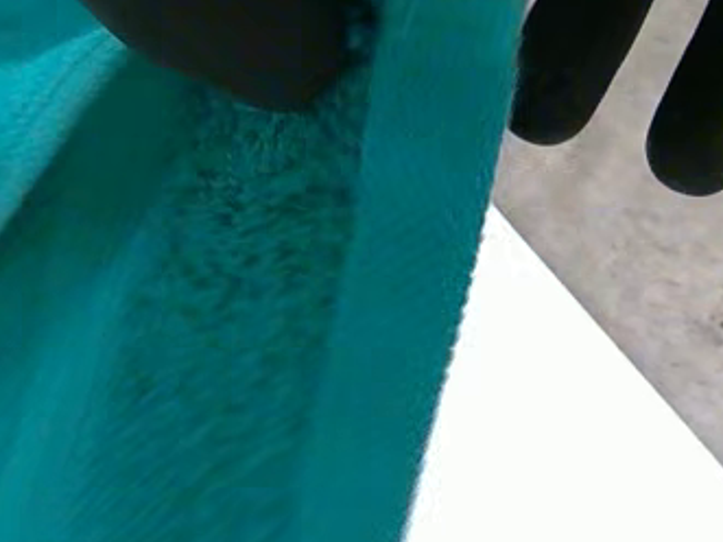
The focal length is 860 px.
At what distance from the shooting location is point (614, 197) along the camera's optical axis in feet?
2.26

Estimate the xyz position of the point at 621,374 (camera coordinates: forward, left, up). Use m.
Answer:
(0.667, -0.202, -0.080)

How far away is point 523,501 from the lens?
0.48 metres

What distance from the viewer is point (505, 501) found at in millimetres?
470

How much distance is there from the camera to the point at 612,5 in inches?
5.02

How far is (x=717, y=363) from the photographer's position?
2.142ft

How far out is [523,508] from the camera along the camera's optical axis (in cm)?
47.6

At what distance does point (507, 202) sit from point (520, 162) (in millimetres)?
37

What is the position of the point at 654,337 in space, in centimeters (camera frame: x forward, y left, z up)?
(68.2, -23.4, -5.3)

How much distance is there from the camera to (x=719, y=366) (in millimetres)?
652

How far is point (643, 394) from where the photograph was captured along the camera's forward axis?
2.195 feet

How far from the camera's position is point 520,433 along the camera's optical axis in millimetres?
525

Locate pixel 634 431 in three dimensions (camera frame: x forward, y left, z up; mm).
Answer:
(613, -194, -113)
